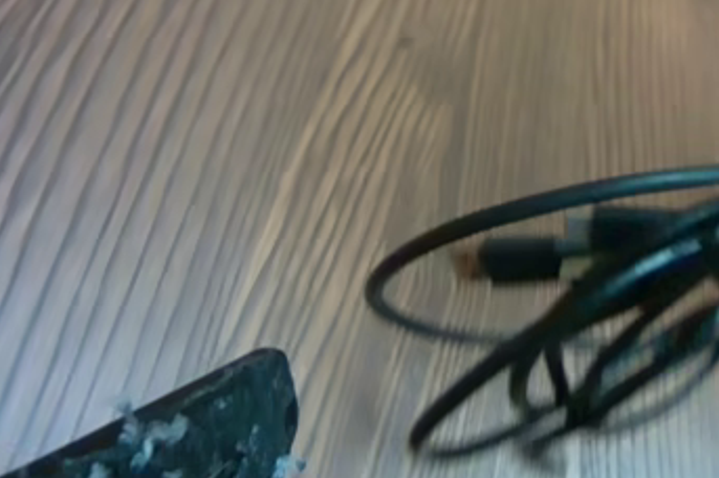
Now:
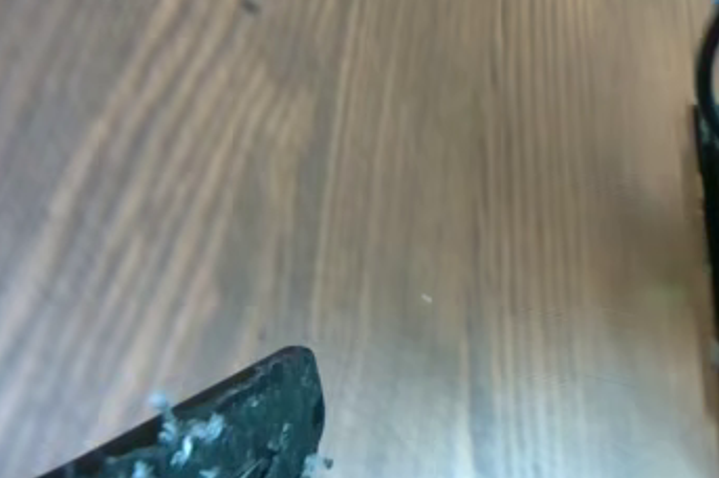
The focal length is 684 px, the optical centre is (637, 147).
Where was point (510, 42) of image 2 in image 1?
[610, 62]
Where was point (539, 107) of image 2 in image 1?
[636, 116]
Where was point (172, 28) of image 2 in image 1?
[354, 59]
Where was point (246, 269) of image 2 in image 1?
[405, 234]
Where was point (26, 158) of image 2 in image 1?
[265, 150]
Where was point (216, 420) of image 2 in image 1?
on the gripper
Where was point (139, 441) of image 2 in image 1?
on the gripper
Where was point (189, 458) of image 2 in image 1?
on the gripper
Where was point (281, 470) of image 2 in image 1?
on the gripper
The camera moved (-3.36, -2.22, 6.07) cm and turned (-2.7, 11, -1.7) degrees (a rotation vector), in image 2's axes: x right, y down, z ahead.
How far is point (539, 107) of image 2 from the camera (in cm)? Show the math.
Match in image 1: (636, 116)
Lens distortion: small
With the camera's turn undone = (636, 116) rotated by (2.7, -11, 1.7) degrees = (504, 81)
Parallax in x = 504 − 539 = -35 px
Pixels from centre = 504 − 637 = -133 px
Depth = (focal length × move right − pixels from centre × move ahead) ÷ parallax = (684 × (-3.36) − (-133) × 6.07) ÷ (-35) = (-2298.24 − (-807.31)) ÷ (-35) = -1490.93 ÷ (-35) = 42.6 cm
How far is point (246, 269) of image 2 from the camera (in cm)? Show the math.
Match in image 1: (405, 234)
Lens distortion: small
With the camera's turn undone = (405, 234) rotated by (2.7, -11, 1.7) degrees = (246, 198)
Parallax in y = 198 − 269 = -71 px
Pixels from centre = 198 − 147 = 51 px
Depth = (focal length × move down − pixels from centre × move ahead) ÷ parallax = (684 × (-2.22) − 51 × 6.07) ÷ (-71) = (-1518.48 − 309.57) ÷ (-71) = -1828.05 ÷ (-71) = 25.7 cm
